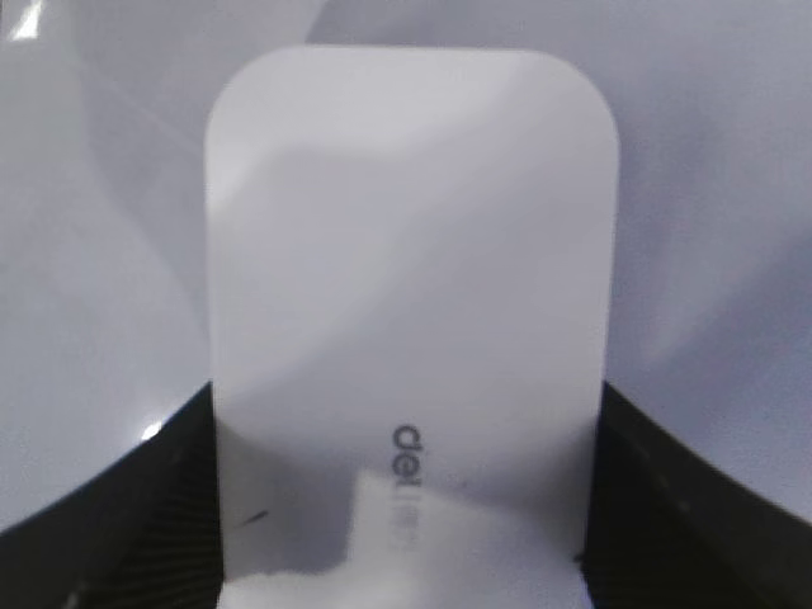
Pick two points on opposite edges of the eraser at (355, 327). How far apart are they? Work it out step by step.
Actual size ≈ 5.9 cm
Opposite edges: (211, 327), (605, 327)
Size in the image = 605 - 211 = 394 px
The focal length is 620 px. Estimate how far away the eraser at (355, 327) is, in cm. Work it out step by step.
Distance from the camera = focal length * actual size / size in the image = 620 * 5.9 / 394 = 9.3 cm
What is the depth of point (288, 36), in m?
0.12
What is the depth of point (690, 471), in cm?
8.1
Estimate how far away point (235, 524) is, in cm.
10.1
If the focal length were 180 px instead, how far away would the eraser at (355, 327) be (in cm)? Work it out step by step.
Distance from the camera = focal length * actual size / size in the image = 180 * 5.9 / 394 = 2.7 cm
